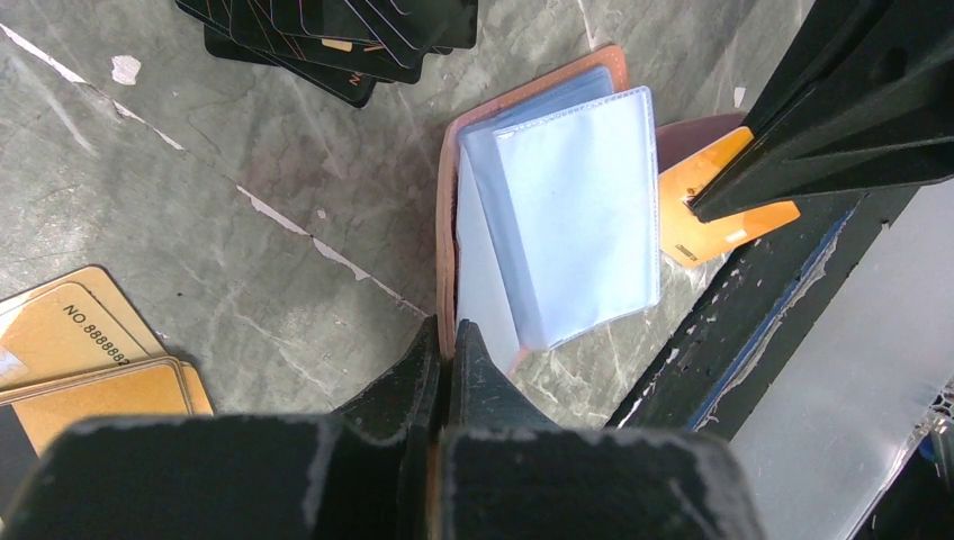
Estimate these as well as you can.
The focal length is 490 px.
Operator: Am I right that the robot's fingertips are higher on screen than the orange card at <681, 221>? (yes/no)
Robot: no
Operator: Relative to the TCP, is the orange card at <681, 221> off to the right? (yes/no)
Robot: yes
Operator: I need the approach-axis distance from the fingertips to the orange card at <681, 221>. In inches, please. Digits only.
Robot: 2.5
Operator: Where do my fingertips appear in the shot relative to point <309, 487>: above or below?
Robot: above
